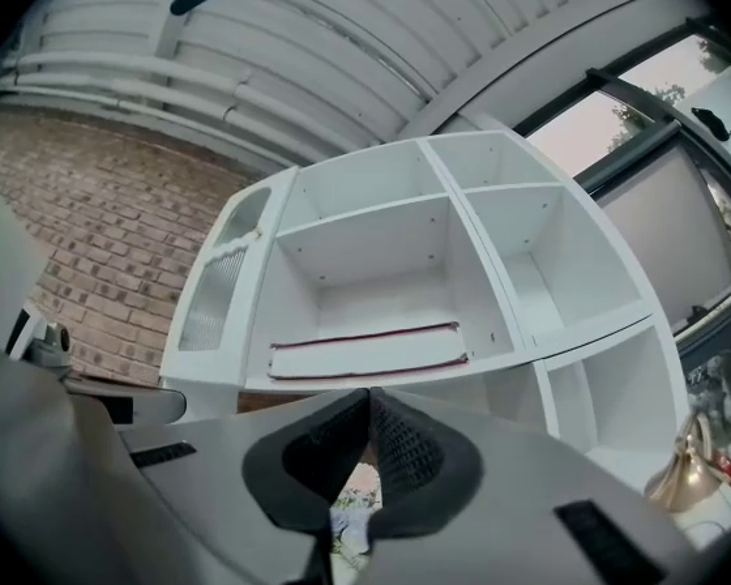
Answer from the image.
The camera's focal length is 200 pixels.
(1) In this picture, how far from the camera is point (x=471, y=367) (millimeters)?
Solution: Approximately 211 millimetres.
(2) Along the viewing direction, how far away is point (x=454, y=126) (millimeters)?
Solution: It's 1049 millimetres away.
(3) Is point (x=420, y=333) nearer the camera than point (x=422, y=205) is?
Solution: Yes.
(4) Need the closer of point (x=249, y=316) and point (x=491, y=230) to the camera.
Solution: Looks like point (x=249, y=316).
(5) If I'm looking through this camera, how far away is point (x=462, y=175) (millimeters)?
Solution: Maybe 604 millimetres.
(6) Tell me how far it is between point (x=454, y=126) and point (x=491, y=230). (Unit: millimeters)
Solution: It comes to 1195 millimetres.
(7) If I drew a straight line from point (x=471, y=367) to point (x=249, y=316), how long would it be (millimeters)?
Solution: Looks like 351 millimetres.
